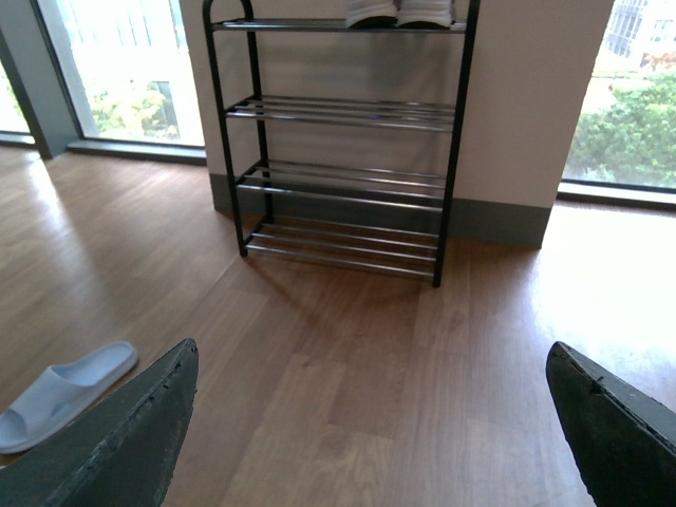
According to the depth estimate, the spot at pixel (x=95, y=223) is 1.20m from the camera.
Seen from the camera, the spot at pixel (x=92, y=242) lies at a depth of 1.12m.
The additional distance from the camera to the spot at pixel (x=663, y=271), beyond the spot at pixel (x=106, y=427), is 0.95m.
